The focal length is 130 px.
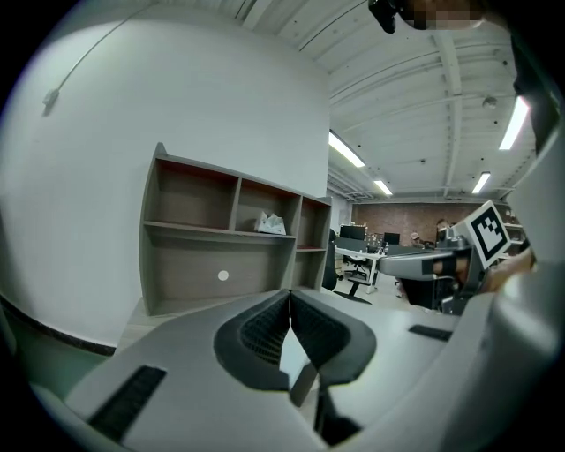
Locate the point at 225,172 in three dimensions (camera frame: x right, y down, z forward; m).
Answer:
(-0.213, -0.193, 0.441)

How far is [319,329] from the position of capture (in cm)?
7.1

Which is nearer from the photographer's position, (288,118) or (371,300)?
(288,118)

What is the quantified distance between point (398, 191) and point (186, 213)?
5851 millimetres

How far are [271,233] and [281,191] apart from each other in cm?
20.7

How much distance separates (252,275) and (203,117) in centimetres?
83.1

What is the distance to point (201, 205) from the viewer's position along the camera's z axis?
1.684 feet

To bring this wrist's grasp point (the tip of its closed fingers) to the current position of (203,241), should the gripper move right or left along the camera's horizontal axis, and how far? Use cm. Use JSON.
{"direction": "left", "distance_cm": 35.9}

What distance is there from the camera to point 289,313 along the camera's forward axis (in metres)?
0.101

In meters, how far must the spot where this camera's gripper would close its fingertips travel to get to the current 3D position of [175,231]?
0.559

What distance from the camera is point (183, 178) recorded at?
0.459 metres

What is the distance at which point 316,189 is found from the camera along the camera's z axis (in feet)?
2.959

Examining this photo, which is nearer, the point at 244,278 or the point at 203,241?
the point at 203,241

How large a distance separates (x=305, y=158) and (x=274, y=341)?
36.80 inches

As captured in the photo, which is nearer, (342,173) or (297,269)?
(297,269)

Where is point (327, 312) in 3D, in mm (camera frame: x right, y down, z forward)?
(26, 51, 69)

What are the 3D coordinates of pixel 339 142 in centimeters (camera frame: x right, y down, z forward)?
(82.3, -124.8, 172.3)

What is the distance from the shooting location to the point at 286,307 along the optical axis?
9.9 cm

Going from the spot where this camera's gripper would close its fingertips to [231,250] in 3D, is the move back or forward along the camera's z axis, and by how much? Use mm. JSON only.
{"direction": "forward", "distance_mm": 491}

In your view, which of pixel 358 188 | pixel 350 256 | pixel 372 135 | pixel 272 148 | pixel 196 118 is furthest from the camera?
pixel 358 188

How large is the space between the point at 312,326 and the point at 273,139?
832 millimetres

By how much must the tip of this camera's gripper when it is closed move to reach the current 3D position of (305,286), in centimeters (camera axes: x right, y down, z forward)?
(13.2, 35.9, 74.2)

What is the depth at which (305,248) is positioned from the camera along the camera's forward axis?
2.373ft

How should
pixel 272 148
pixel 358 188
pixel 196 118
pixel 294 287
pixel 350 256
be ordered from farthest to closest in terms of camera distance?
1. pixel 358 188
2. pixel 350 256
3. pixel 294 287
4. pixel 272 148
5. pixel 196 118

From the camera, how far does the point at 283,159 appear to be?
2.408 ft

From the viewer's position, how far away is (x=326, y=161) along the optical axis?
953mm

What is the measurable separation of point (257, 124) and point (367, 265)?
3766mm
